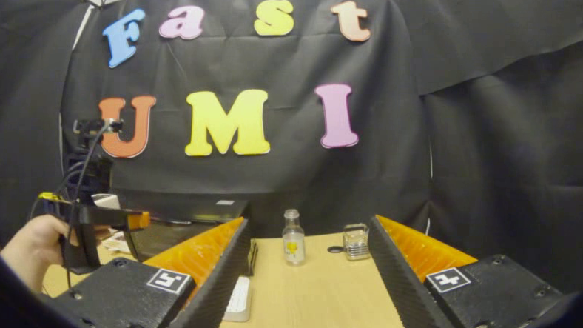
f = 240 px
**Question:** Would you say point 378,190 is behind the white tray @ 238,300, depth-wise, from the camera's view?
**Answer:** Yes.

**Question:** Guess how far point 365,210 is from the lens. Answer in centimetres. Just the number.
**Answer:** 100.3

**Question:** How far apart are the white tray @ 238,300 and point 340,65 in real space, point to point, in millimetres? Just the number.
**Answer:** 1052

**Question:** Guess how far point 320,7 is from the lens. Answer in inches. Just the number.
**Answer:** 37.2

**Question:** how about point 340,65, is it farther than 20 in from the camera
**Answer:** Yes.

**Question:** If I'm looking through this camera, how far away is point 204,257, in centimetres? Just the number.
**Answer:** 10.5

